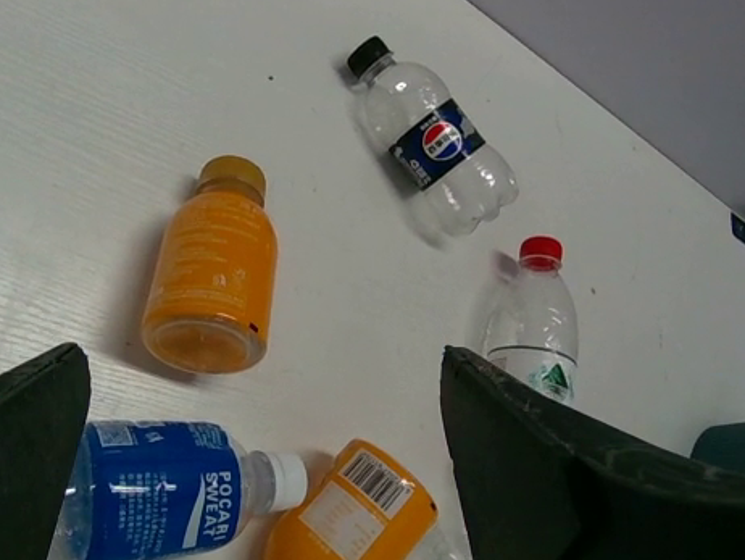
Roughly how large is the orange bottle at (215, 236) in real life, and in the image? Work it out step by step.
True span: about 12.1 cm
Endpoints: (200, 371), (224, 158)
Span in the image = sqrt((224 - 200)^2 + (371 - 158)^2) = 214 px
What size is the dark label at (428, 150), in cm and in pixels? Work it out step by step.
True span: about 5.4 cm
Endpoints: (406, 169), (468, 119)
Span in the image = sqrt((468 - 406)^2 + (169 - 119)^2) = 80 px
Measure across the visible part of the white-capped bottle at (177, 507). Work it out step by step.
True span: about 5.8 cm
Endpoints: (177, 422), (177, 554)
Span in the image = 554 - 422 = 132 px
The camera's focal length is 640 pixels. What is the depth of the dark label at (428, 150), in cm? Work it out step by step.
Distance from the camera = focal length * true span / span in the image = 640 * 5.4 / 80 = 43.2 cm
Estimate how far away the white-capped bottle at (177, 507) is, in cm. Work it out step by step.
Distance from the camera = focal length * true span / span in the image = 640 * 5.8 / 132 = 28.1 cm
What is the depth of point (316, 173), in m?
0.438
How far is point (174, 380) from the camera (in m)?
0.353
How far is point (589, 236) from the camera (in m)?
0.598
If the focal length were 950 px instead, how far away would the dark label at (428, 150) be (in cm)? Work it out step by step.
Distance from the camera = focal length * true span / span in the image = 950 * 5.4 / 80 = 64.1 cm
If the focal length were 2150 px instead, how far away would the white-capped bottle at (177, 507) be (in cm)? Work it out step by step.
Distance from the camera = focal length * true span / span in the image = 2150 * 5.8 / 132 = 94.5 cm
